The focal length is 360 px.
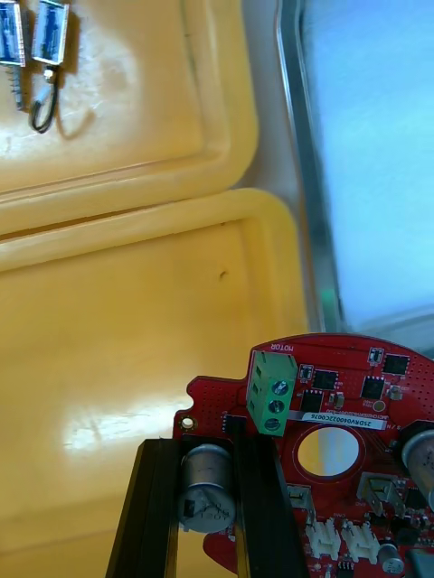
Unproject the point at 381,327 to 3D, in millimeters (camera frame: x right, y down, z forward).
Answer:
(131, 36, 269)

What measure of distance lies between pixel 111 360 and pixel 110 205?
0.388 ft

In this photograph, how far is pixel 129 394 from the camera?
0.913 ft

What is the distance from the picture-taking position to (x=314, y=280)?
0.25m

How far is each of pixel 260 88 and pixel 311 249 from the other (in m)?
0.11

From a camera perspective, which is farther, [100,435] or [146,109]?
[100,435]

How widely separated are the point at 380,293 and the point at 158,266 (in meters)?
0.16

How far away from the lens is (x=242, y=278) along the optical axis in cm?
25.3

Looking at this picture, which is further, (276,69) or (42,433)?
(42,433)

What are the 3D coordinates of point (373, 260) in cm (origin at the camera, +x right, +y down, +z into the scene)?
(11.8, -1.4, 25.2)

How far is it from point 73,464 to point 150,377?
0.355 ft

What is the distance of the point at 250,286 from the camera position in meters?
0.26

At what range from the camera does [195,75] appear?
0.693 feet

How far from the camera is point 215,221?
8.96 inches

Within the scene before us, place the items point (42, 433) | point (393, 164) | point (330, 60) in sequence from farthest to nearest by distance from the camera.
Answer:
point (42, 433)
point (393, 164)
point (330, 60)

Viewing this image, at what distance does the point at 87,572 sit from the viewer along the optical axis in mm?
330

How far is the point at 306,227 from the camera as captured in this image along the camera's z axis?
24.3 centimetres
